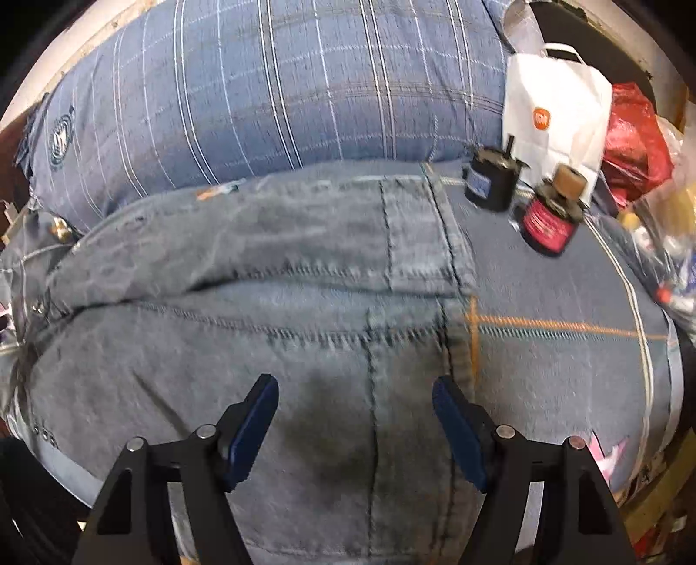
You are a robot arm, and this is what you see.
The hem at (418, 244) to the red spool at (548, 217), how far? A rough figure will do.
13 cm.
Compare the red spool at (548, 217) with the blue plaid pillow at (270, 96): which one is closer to the camera?
The red spool.
How far does the jeans at (270, 313) lie from the point of view of this shot? A rough figure will do.
18 cm.
